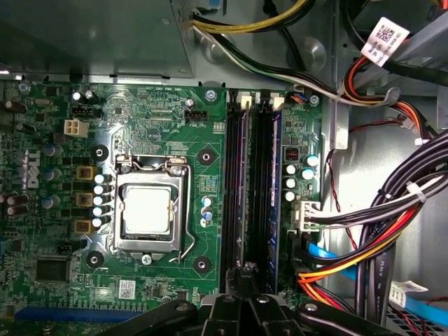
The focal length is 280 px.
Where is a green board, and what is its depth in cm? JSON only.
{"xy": [142, 120], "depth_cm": 19.5}
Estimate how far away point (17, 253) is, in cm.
19.3
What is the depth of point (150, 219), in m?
0.188
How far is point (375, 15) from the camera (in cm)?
18.1
